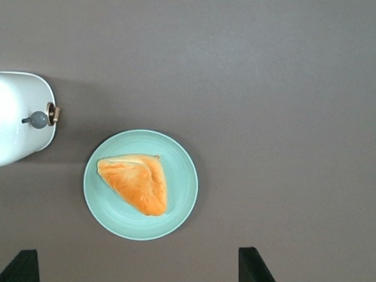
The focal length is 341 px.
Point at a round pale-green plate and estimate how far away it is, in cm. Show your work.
Location: (182, 190)
Edges: (84, 184), (198, 184)
Size in the image = 198 − 84 = 114 px
Actual size ≈ 20.1 cm
Distance from the camera = focal length × actual size ÷ size in the image = 341 × 20.1 ÷ 114 = 60.1 cm
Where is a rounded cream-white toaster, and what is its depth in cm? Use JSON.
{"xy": [9, 142], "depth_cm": 44.1}
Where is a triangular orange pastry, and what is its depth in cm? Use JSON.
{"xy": [135, 183], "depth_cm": 56.2}
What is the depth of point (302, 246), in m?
0.629
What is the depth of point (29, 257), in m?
0.143
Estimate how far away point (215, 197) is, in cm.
61.6
